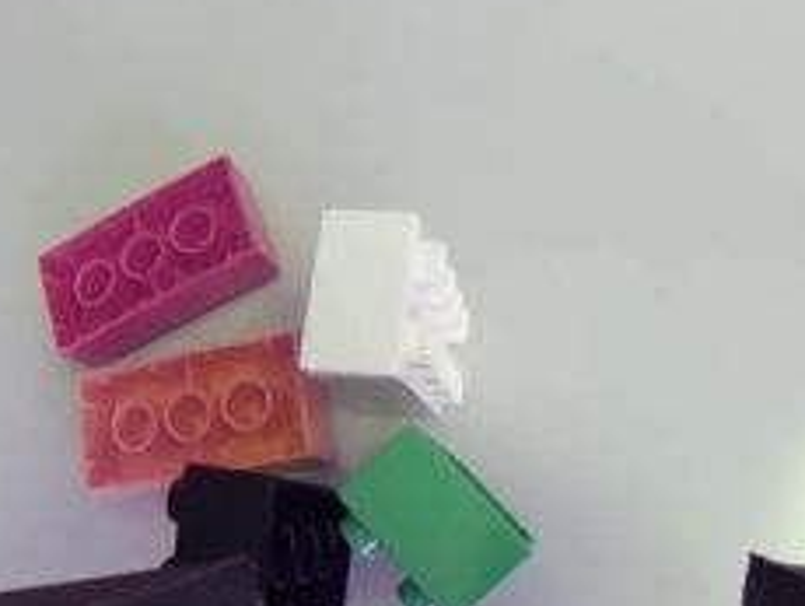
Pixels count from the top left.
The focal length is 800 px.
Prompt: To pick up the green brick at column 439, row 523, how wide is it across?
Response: 2.1 centimeters

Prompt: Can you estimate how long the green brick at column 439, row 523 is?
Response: 3.1 centimeters

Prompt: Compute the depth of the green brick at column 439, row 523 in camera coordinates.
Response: 13.5 centimeters

